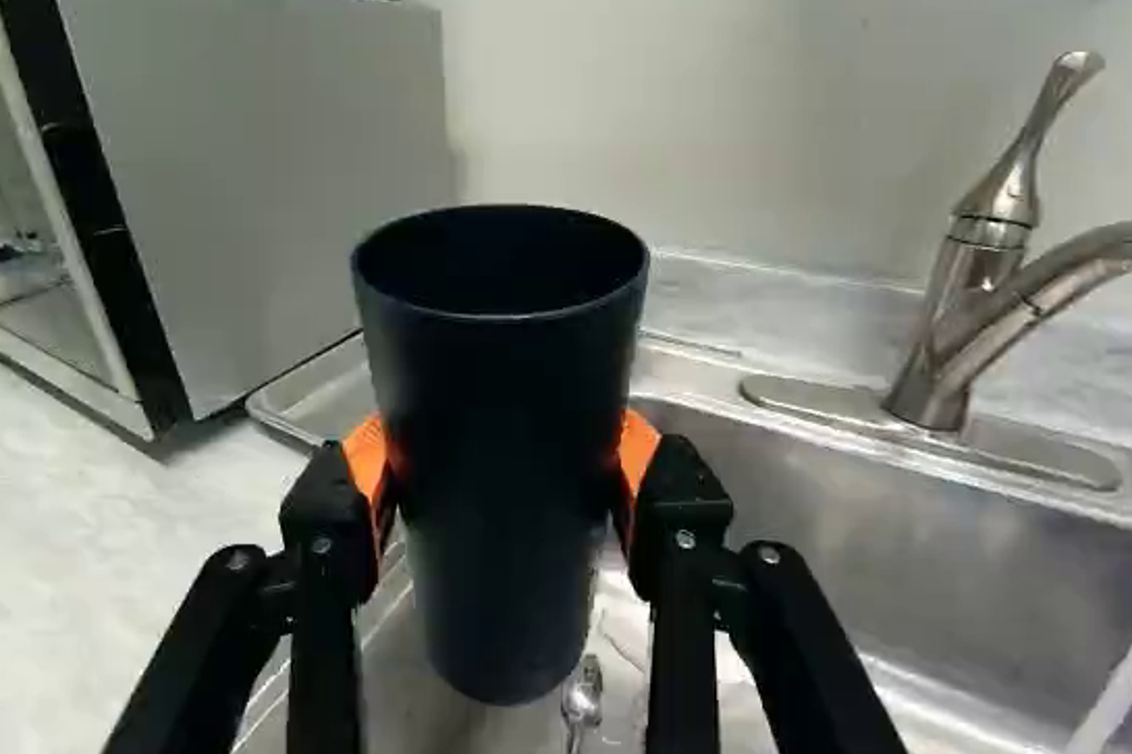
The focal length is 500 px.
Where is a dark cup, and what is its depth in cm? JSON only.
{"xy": [509, 341], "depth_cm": 9.9}
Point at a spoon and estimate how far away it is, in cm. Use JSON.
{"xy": [584, 688], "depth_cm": 41.4}
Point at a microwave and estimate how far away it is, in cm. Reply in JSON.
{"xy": [127, 163], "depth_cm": 29.1}
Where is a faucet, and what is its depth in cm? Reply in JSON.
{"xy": [985, 300], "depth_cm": 31.4}
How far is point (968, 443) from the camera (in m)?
0.373
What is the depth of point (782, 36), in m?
0.423
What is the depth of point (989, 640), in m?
0.363
